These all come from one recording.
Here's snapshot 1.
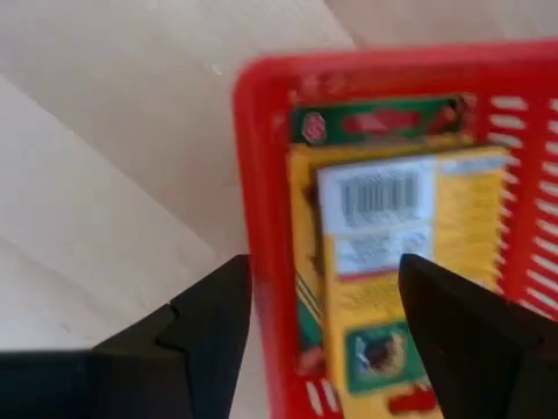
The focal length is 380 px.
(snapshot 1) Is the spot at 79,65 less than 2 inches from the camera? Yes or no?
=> No
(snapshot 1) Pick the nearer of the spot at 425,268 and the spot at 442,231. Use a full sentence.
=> Between the spot at 442,231 and the spot at 425,268, the nearer to the camera turns out to be the spot at 425,268.
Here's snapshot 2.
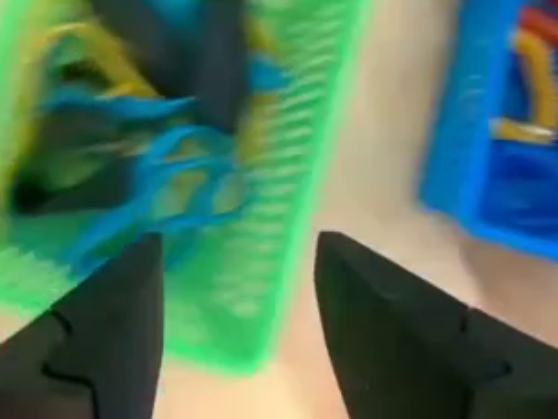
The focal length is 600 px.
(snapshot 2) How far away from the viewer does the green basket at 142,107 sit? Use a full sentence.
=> The green basket at 142,107 is at a depth of 8.2 inches.
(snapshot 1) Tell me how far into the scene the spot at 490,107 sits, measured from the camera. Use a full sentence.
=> The spot at 490,107 lies at roughly 5.3 inches from the camera.
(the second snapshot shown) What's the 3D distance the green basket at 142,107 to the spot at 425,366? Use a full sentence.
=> The green basket at 142,107 and the spot at 425,366 are 6.3 inches apart.
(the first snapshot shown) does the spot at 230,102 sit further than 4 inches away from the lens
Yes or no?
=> Yes
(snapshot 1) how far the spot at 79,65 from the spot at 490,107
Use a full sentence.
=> The Euclidean distance from the spot at 79,65 to the spot at 490,107 measures 5.6 inches.
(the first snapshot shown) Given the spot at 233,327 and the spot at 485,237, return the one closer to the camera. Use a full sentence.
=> Of the spot at 233,327 and the spot at 485,237, the one in front from the camera's view is the spot at 233,327.
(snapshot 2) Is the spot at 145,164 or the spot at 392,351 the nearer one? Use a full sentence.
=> Of the spot at 392,351 and the spot at 145,164, the one nearer the lens is the spot at 392,351.
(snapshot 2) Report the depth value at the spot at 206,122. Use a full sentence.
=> The estimated depth of the spot at 206,122 from the camera is 8.6 inches.
